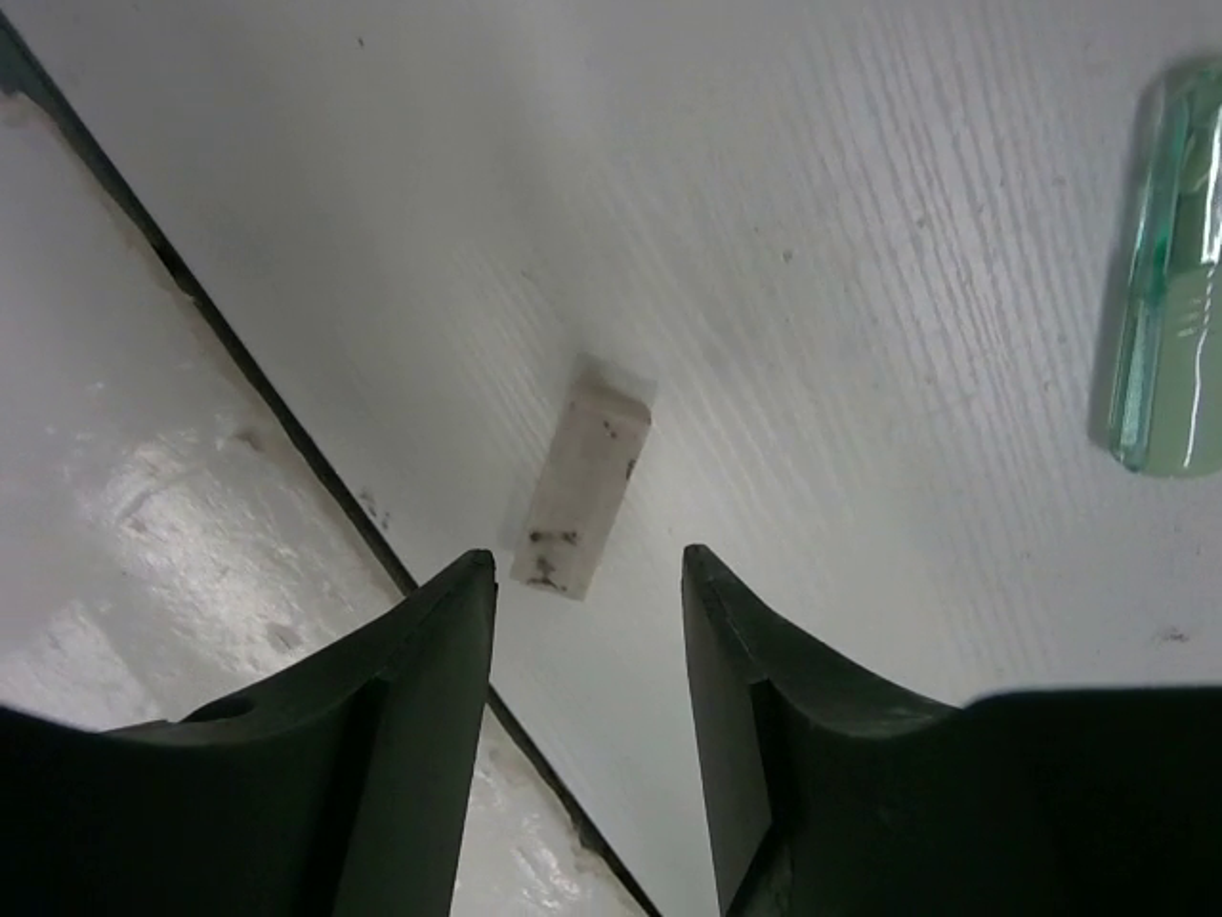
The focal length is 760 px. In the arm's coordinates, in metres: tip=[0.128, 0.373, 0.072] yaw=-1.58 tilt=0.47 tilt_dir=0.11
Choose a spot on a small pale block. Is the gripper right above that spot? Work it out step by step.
Small pale block: at (604, 425)
Spot straight below the gripper: (602, 485)
Error right in the picture: about 0.001 m
Error up in the picture: about 0.016 m
Picture right, in the arm's axes = (cos(yaw), sin(yaw)) = (cos(-1.58), sin(-1.58)) = (-0.009, -1.000)
Picture up, in the arm's axes = (-sin(yaw), cos(yaw)) = (1.000, -0.009)
Move = error right * picture right + error up * picture up = 0.001 * (-0.009, -1.000) + 0.016 * (1.000, -0.009) = (0.016, -0.001) m
Target = tip + move = (0.128, 0.373) + (0.016, -0.001) = (0.144, 0.372) m
Distance to move = sqrt(0.016^2 + (-0.001)^2) = 0.016 m
Lined up (within 0.02 m)? 0.016 < 0.02, so yes
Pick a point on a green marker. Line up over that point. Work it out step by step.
Green marker: at (1169, 377)
Spot straight below the gripper: (602, 485)
Error right in the picture: about 0.122 m
Error up in the picture: about 0.029 m
Picture right, in the arm's axes = (cos(yaw), sin(yaw)) = (cos(-1.58), sin(-1.58)) = (-0.009, -1.000)
Picture up, in the arm's axes = (-sin(yaw), cos(yaw)) = (1.000, -0.009)
Move = error right * picture right + error up * picture up = 0.122 * (-0.009, -1.000) + 0.029 * (1.000, -0.009) = (0.028, -0.122) m
Target = tip + move = (0.128, 0.373) + (0.028, -0.122) = (0.156, 0.251) m
Distance to move = sqrt(0.028^2 + (-0.122)^2) = 0.125 m
Lined up before the move (within 0.02 m)? 0.125 >= 0.02, so no
